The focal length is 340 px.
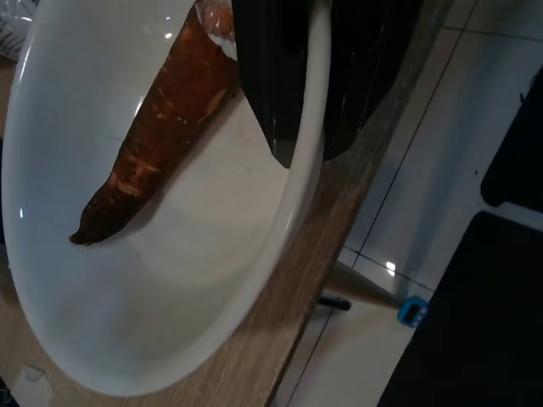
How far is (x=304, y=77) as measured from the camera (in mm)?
63

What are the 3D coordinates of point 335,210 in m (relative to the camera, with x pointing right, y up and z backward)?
(0.026, -0.005, -0.139)

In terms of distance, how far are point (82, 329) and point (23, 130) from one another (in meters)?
0.095

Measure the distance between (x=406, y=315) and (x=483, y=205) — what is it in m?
0.287

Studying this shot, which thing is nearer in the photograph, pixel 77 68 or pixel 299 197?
pixel 299 197

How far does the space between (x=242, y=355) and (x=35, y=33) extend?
0.170 metres

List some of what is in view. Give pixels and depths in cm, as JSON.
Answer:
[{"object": "white bowl", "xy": [170, 279], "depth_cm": 13.6}, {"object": "brown tapered root", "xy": [162, 144], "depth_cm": 13.0}]

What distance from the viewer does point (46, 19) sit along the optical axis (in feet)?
0.480

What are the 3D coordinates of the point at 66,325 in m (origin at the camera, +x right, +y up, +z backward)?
(-0.074, -0.046, -0.124)

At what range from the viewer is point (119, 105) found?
0.542ft

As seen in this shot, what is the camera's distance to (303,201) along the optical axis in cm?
7.0

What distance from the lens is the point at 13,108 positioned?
152 mm

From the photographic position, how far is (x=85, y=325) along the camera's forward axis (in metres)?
0.125

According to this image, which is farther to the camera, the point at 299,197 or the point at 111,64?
the point at 111,64

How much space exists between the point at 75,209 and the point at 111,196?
3.1 cm

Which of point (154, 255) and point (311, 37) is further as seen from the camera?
point (154, 255)

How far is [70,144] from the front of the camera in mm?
164

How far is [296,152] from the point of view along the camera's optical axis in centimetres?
6.6
